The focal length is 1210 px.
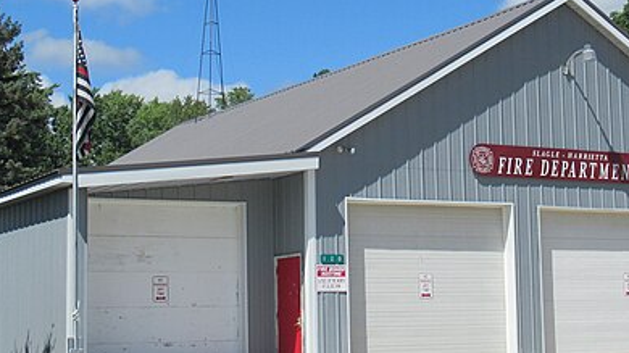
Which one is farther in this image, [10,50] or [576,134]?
[10,50]

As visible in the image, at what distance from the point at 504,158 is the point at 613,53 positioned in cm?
389

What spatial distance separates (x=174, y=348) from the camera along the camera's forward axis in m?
21.6

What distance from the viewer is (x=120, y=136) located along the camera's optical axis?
79959mm

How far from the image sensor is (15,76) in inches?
2083

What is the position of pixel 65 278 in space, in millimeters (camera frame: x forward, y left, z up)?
(19820, 4036, -1645)

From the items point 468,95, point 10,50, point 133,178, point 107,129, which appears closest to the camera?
point 133,178

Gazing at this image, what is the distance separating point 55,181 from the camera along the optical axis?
19358mm

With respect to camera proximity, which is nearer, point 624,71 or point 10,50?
point 624,71

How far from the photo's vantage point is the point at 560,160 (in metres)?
23.5

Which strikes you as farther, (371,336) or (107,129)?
(107,129)

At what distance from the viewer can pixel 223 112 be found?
31908mm

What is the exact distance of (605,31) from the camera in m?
24.6

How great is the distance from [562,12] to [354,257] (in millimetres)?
6954

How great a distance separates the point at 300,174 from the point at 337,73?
789cm

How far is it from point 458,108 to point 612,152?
3.74 meters

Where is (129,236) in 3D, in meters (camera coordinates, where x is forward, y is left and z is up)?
(21.41, 3.24, -1.05)

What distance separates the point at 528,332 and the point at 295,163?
232 inches

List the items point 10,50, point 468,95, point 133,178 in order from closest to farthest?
point 133,178 < point 468,95 < point 10,50

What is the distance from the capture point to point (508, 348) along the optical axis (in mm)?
22908

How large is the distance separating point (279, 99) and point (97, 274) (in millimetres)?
9346

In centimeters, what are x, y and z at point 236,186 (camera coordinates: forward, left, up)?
(2206, 142, -17)

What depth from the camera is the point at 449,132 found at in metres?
22.4
